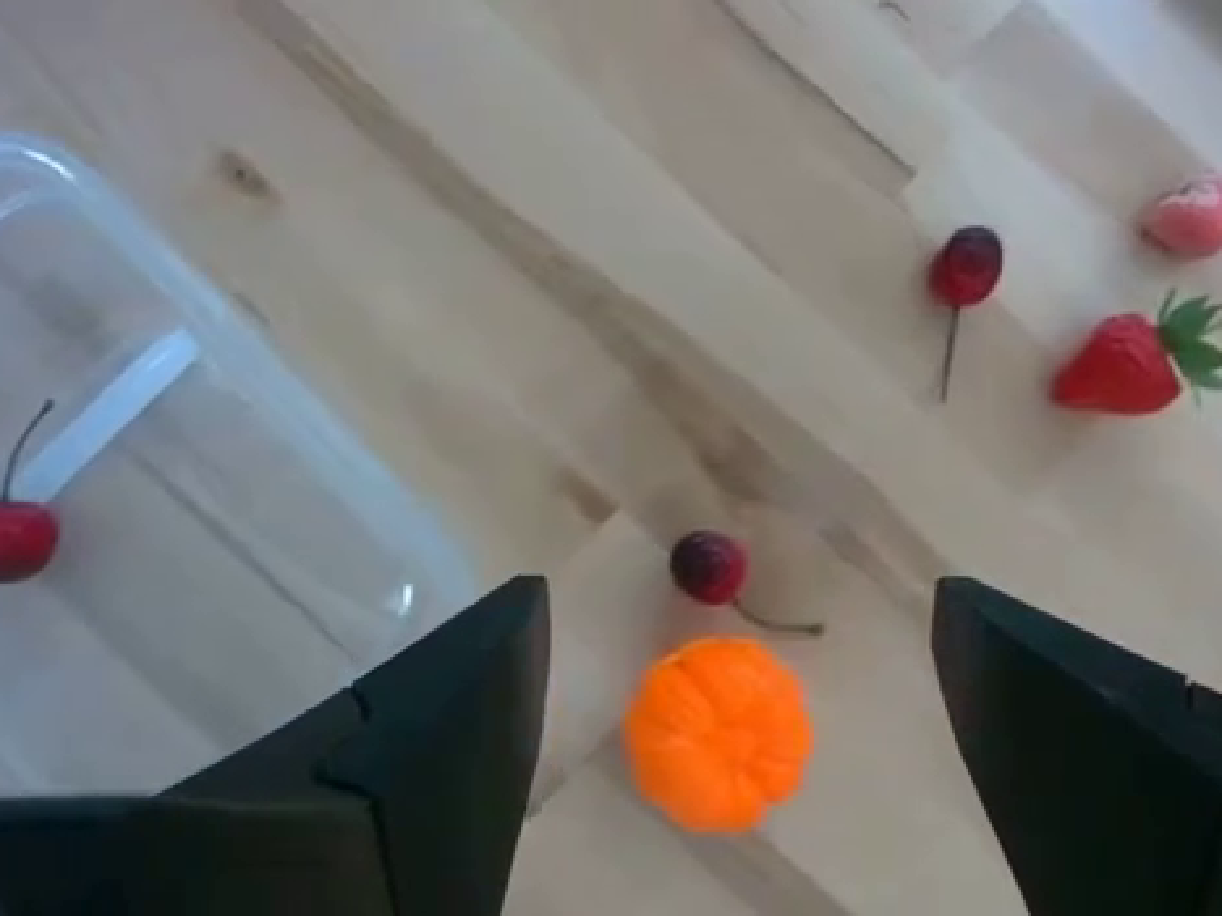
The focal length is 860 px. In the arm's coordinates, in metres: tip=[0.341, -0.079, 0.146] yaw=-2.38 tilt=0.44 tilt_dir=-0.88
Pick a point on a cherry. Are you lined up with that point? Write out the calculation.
Cherry: pixel (707, 563)
Spot straight below the gripper: (706, 571)
Error right in the picture: about 0.001 m
Error up in the picture: about 0.002 m
Picture right, in the arm's axes = (cos(yaw), sin(yaw)) = (cos(-2.38), sin(-2.38)) = (-0.724, -0.690)
Picture up, in the arm's axes = (-sin(yaw), cos(yaw)) = (0.690, -0.724)
Move = error right * picture right + error up * picture up = 0.001 * (-0.724, -0.690) + 0.002 * (0.690, -0.724) = (0.001, -0.002) m
Target = tip + move = (0.341, -0.079) + (0.001, -0.002) = (0.342, -0.081) m
Distance to move = sqrt(0.001^2 + (-0.002)^2) = 0.002 m
Lined up (within 0.02 m)? 0.002 < 0.02, so yes
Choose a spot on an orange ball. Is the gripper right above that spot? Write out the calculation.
Orange ball: pixel (720, 734)
Spot straight below the gripper: (706, 571)
Error right in the picture: about 0.003 m
Error up in the picture: about -0.042 m
Picture right, in the arm's axes = (cos(yaw), sin(yaw)) = (cos(-2.38), sin(-2.38)) = (-0.724, -0.690)
Picture up, in the arm's axes = (-sin(yaw), cos(yaw)) = (0.690, -0.724)
Move = error right * picture right + error up * picture up = 0.003 * (-0.724, -0.690) + (-0.042) * (0.690, -0.724) = (-0.031, 0.028) m
Target = tip + move = (0.341, -0.079) + (-0.031, 0.028) = (0.310, -0.051) m
Distance to move = sqrt((-0.031)^2 + 0.028^2) = 0.042 m
Lined up (within 0.02 m)? 0.042 >= 0.02, so no
